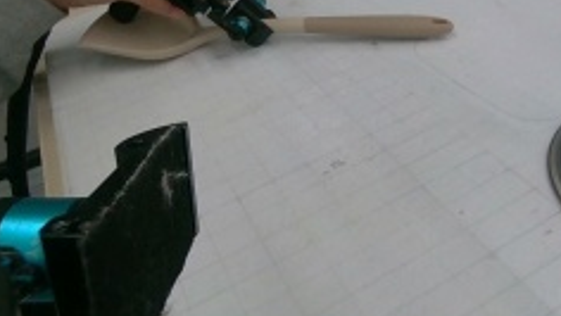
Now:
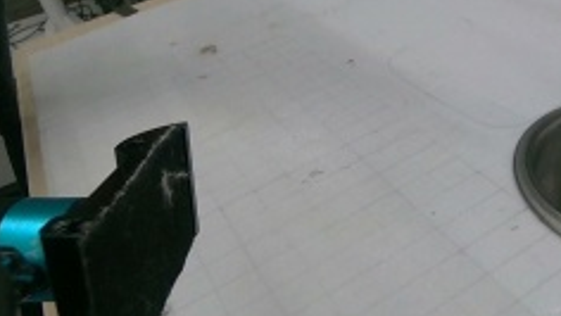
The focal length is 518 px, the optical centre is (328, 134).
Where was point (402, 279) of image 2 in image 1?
[429, 282]
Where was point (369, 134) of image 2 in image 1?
[394, 123]
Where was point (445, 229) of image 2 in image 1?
[474, 230]
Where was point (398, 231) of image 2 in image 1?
[424, 230]
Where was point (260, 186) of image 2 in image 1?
[279, 176]
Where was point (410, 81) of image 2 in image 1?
[436, 68]
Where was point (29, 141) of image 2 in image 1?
[43, 119]
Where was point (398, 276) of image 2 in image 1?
[424, 280]
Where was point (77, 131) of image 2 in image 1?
[91, 111]
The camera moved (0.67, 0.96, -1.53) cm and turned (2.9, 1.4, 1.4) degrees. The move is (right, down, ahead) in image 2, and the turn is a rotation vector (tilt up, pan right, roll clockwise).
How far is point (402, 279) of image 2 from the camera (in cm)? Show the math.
Same point in image 1: (429, 282)
Lens distortion: small
Corrected for the turn = (429, 282) rotated by (-2.9, -1.4, -1.4) degrees = (421, 308)
Shift in y = 308 - 279 = 29 px
Pixels from centre = 308 - 134 = 174 px
Depth = (focal length * move down - pixels from centre * move ahead) / shift = (518 * 0.96 - 174 * (-1.53)) / 29 = (497.28 - (-266.22)) / 29 = 763.5 / 29 = 26.3 cm
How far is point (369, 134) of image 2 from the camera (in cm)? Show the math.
Same point in image 1: (394, 123)
Lens distortion: small
Corrected for the turn = (394, 123) rotated by (-2.9, -1.4, -1.4) degrees = (381, 148)
Shift in y = 148 - 134 = 14 px
Pixels from centre = 148 - 134 = 14 px
Depth = (focal length * move down - pixels from centre * move ahead) / shift = (518 * 0.96 - 14 * (-1.53)) / 14 = (497.28 - (-21.42)) / 14 = 518.7 / 14 = 37.1 cm
